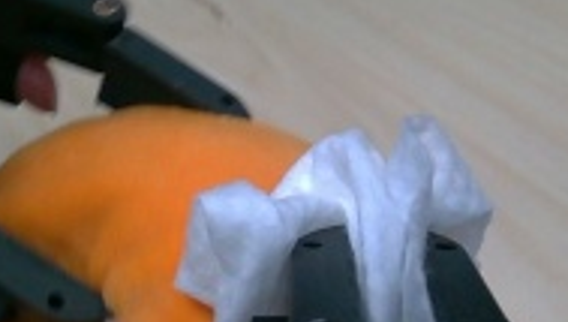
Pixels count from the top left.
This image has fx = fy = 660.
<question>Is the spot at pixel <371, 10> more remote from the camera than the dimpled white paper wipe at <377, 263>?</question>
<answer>yes</answer>
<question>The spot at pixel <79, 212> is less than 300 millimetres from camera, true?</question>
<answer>yes</answer>
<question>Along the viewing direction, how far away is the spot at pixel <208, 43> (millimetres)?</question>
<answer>about 369 millimetres</answer>
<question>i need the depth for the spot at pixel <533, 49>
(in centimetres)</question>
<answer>about 34.2 centimetres</answer>
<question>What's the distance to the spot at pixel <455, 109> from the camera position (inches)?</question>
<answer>about 12.1 inches</answer>
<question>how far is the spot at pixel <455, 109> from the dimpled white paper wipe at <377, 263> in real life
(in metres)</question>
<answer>about 0.230 metres</answer>
